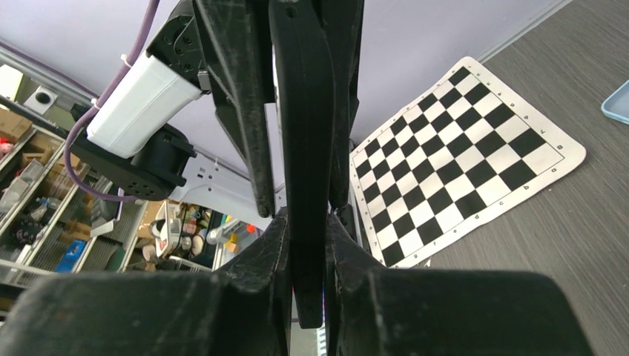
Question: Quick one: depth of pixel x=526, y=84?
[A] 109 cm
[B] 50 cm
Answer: [B]

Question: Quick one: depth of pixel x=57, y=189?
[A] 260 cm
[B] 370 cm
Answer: [B]

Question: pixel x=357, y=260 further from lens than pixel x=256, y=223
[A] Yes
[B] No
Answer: [B]

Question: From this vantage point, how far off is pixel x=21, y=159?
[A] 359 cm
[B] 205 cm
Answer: [A]

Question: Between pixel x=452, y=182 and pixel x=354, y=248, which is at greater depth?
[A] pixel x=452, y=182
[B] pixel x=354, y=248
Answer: [A]

